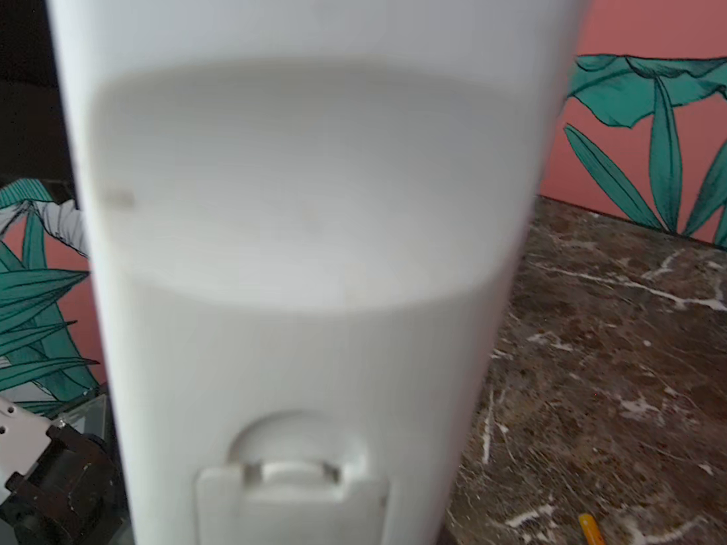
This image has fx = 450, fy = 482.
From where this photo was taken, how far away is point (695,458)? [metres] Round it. 0.41 metres or so.
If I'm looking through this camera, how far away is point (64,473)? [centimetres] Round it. 34 centimetres or so.
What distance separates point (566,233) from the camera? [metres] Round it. Its depth is about 0.71 metres.
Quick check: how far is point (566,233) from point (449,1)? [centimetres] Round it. Estimated: 72 centimetres.
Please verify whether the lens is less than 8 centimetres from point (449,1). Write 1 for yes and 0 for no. 1
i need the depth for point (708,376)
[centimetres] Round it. The depth is 47 centimetres.
